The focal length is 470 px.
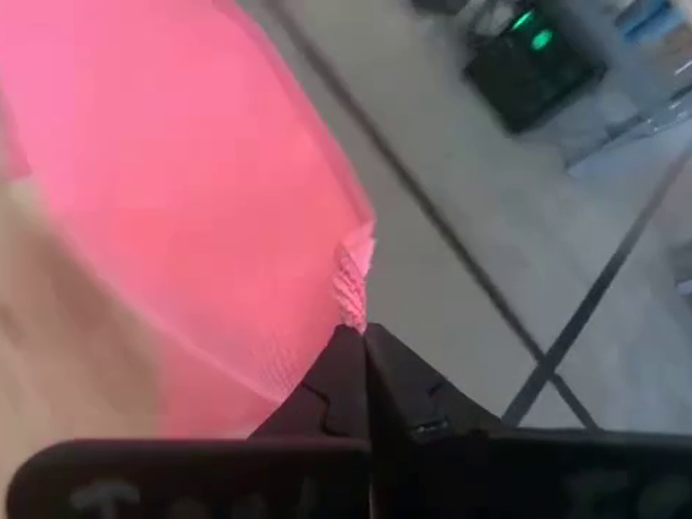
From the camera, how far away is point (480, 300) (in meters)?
1.925

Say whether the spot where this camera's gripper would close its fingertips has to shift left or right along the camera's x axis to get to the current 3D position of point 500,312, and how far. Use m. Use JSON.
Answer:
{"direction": "right", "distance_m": 0.624}

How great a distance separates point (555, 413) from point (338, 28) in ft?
6.246

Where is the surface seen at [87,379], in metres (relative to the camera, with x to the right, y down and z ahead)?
(-0.202, 0.094, 0.348)

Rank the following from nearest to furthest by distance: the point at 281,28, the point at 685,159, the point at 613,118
the point at 281,28 → the point at 613,118 → the point at 685,159

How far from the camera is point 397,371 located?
0.265 feet

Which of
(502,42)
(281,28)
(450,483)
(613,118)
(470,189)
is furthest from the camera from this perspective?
(613,118)

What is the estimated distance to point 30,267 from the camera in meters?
0.357

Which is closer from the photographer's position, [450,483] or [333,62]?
[450,483]

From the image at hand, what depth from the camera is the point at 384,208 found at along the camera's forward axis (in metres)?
1.850

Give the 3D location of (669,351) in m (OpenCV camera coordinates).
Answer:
(1.640, 0.467, 2.509)

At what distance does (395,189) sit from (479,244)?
0.452 metres

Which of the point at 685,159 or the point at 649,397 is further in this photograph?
the point at 685,159

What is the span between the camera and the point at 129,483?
3.5 cm

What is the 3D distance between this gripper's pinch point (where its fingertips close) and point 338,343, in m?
0.017

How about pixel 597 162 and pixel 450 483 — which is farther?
pixel 597 162

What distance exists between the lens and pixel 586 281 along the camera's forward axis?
2381 mm

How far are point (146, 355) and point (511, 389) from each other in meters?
1.682

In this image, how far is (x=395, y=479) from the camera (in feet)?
0.235

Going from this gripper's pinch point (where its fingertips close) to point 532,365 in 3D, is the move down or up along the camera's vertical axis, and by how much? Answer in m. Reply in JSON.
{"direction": "down", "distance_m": 0.405}

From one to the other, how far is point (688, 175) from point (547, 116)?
6.145ft

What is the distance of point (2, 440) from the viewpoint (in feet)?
1.001

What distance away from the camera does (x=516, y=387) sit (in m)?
1.831

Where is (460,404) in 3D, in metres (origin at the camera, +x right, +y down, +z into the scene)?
(0.016, 0.021, 0.069)

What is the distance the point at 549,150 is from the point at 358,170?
143.1cm

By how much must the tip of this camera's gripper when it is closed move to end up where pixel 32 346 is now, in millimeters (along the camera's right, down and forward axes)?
(-241, 47, 227)

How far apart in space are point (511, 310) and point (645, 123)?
1.331m
